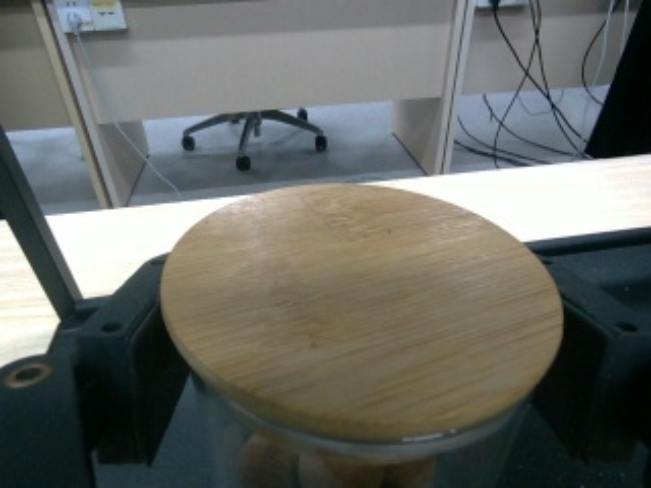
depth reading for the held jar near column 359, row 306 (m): 0.06
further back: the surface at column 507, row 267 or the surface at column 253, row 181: surface at column 253, row 181
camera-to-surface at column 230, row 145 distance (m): 2.09
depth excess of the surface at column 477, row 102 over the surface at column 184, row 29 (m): 0.75
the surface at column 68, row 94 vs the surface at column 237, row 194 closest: surface at column 68, row 94
